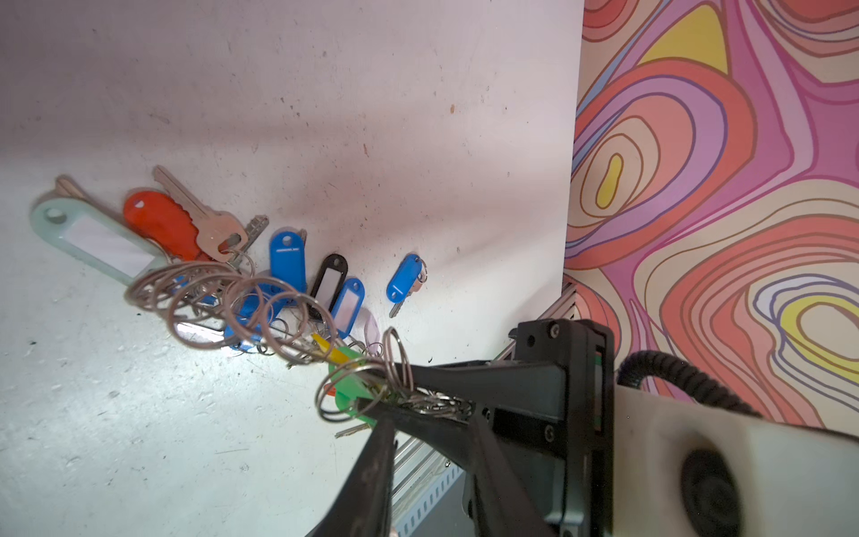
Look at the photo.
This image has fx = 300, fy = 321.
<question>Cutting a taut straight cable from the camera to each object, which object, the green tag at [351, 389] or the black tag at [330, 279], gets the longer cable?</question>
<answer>the black tag</answer>
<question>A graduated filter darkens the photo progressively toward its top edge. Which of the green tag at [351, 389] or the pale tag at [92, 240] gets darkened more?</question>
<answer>the pale tag</answer>
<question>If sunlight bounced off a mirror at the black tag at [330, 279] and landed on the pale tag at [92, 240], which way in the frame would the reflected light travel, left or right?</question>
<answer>left</answer>
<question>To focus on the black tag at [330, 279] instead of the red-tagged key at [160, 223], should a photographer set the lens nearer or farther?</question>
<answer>farther</answer>
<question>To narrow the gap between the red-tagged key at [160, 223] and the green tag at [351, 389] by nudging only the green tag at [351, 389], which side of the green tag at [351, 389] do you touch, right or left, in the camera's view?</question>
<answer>right</answer>
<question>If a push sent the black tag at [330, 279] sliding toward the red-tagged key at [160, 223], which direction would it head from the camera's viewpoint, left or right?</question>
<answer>left</answer>
